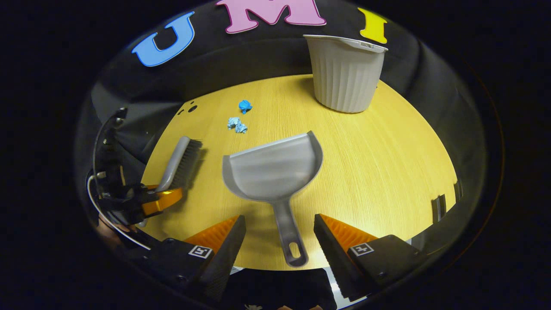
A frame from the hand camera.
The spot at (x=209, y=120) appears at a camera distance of 15.9 in.
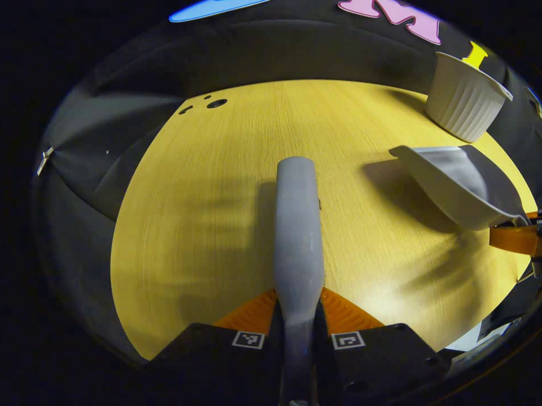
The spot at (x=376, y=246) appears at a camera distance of 6.5 in.
